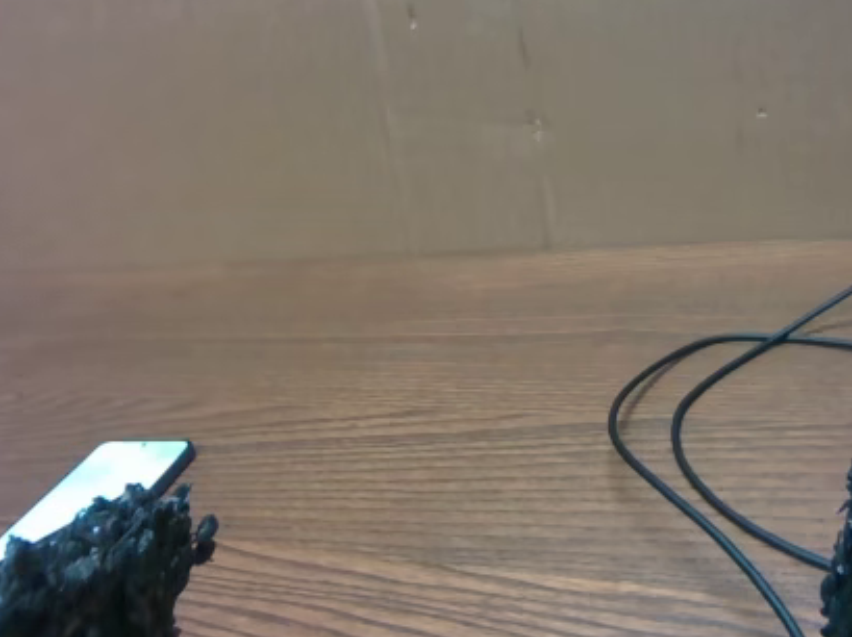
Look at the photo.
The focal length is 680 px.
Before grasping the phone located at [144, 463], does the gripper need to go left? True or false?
true
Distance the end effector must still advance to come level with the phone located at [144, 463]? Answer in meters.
0.265
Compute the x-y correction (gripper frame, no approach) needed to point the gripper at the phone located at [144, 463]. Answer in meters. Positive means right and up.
-0.238, -0.211
